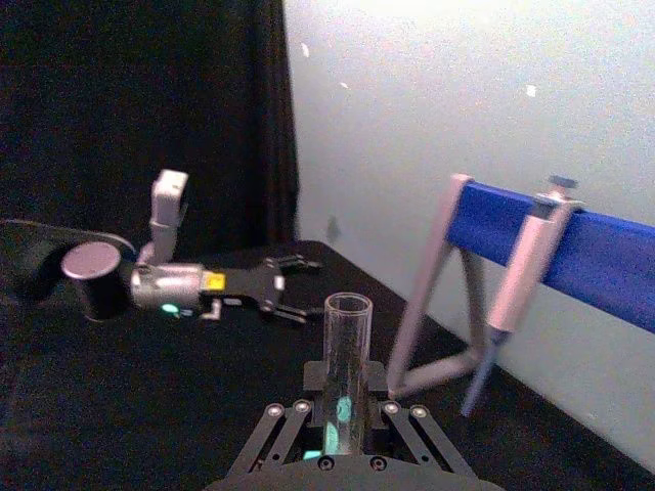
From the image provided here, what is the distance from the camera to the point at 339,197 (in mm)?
904

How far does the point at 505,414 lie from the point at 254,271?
0.345 meters

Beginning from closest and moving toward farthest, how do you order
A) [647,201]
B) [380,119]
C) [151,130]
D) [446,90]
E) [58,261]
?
[647,201] → [58,261] → [446,90] → [380,119] → [151,130]

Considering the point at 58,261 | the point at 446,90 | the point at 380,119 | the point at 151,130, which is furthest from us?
the point at 151,130

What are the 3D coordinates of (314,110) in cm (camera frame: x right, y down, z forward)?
(-2.4, -31.1, 93.0)

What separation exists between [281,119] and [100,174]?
0.446 meters

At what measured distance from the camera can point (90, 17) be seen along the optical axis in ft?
2.669

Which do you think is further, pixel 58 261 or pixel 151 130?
pixel 151 130

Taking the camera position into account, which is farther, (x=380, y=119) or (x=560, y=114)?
(x=380, y=119)

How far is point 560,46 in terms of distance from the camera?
1.366 ft

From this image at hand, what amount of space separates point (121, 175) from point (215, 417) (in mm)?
685

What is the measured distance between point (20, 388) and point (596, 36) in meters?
0.754

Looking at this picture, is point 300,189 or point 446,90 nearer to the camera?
point 446,90

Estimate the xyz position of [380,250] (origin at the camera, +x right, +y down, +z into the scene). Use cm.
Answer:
(10.8, 0.9, 79.2)

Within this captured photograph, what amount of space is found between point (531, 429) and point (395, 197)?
411 millimetres

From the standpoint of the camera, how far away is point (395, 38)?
0.642m

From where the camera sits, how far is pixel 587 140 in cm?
40.9

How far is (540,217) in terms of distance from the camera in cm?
31.9

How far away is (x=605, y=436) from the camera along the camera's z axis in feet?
1.456

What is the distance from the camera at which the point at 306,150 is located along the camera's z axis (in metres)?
1.007

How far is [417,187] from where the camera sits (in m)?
0.662

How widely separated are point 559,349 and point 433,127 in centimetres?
34.7

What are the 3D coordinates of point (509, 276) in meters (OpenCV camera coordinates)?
(0.156, 0.026, 0.340)
